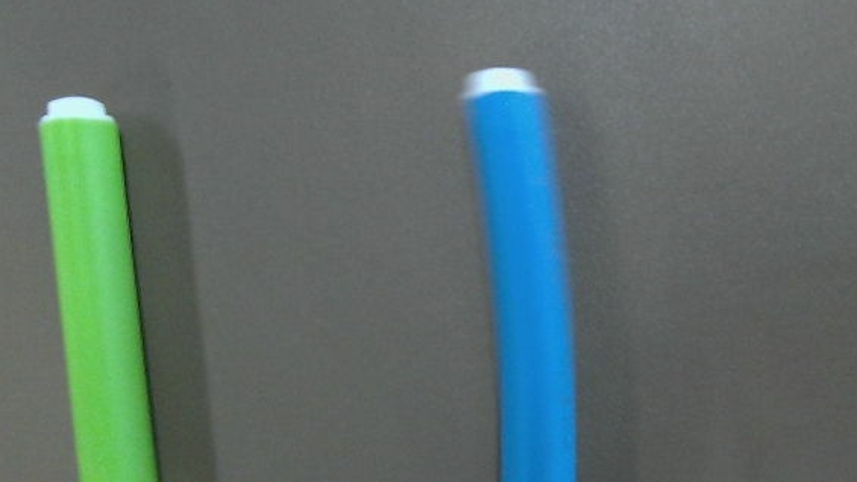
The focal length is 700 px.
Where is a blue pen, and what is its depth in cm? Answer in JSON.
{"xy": [505, 103], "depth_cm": 14.6}
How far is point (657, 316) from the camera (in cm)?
15.3
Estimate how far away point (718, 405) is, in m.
0.15
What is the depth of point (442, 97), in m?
0.16
